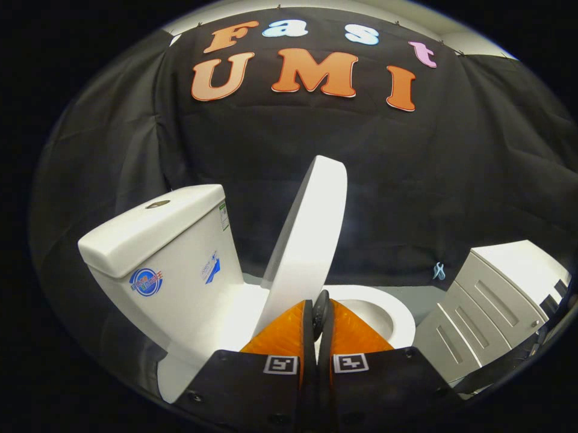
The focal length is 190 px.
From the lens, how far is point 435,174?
0.911 m

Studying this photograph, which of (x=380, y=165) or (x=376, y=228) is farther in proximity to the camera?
(x=376, y=228)

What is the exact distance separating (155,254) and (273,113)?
923mm

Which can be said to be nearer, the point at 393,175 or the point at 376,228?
the point at 393,175

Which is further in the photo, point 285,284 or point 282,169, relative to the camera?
point 282,169

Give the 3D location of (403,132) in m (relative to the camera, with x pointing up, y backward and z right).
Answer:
(0.548, -0.831, 0.610)

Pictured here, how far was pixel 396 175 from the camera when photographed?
3.145 feet

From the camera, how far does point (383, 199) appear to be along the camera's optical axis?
3.414ft

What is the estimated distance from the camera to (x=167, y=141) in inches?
35.50

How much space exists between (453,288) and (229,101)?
4.728 feet

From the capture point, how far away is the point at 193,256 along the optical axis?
0.345 metres

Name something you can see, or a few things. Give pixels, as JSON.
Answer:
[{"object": "pale ceiling strip", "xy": [346, 3]}, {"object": "white drawer cabinet", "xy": [491, 300]}]

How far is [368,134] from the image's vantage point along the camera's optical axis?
2.859ft

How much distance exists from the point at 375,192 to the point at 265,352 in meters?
1.105

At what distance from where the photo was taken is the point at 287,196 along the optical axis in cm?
109.2

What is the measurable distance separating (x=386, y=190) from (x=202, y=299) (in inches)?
42.00

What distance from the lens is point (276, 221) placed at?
3.861 ft

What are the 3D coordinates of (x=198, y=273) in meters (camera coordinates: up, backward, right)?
(-0.134, -0.358, -0.193)
